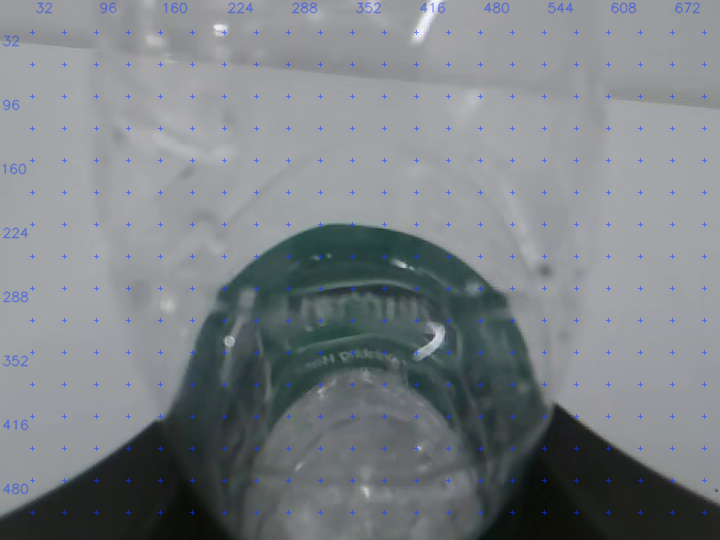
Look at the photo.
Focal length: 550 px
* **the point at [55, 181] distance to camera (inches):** 10.8
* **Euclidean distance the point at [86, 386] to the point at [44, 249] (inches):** 3.2
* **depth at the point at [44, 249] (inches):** 9.3
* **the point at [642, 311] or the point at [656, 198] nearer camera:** point at [642, 311]
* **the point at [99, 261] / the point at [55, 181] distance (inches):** 2.9
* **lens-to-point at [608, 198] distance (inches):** 10.4
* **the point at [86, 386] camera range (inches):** 7.2
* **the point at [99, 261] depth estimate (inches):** 9.0
